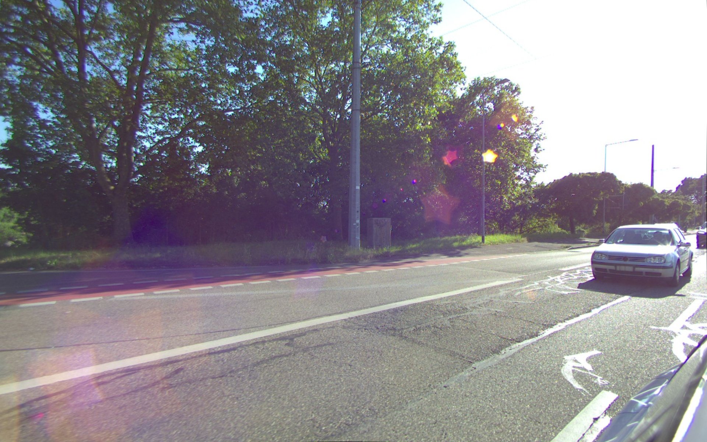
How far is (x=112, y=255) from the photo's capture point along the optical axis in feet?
42.0

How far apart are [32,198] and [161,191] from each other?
5086 millimetres

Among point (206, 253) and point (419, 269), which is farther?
point (206, 253)

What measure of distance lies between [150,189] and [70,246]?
4125mm

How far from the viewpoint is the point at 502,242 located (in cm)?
2082

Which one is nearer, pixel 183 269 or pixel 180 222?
pixel 183 269

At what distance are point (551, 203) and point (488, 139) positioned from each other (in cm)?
1281

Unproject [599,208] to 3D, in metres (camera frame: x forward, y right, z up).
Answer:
(34.03, 23.32, 0.72)

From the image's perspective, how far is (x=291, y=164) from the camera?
15.9m

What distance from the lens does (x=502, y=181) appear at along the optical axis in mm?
28787

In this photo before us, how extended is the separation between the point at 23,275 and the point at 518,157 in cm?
2632

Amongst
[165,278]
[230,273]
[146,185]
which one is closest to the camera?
[165,278]

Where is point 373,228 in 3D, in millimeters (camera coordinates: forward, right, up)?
(16894, 1152, -534)

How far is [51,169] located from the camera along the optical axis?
15.4 m

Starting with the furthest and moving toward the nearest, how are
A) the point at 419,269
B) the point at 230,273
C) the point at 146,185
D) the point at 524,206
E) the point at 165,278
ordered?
the point at 524,206
the point at 146,185
the point at 419,269
the point at 230,273
the point at 165,278

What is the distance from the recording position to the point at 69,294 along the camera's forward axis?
285 inches

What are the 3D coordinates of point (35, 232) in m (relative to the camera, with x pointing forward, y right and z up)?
(16.66, -14.27, -0.68)

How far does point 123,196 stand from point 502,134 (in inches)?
851

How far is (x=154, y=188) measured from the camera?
58.9ft

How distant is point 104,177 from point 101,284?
9414 millimetres

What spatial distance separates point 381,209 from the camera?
88.2ft

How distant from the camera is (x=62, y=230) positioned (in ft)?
55.7

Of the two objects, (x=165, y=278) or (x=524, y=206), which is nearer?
(x=165, y=278)
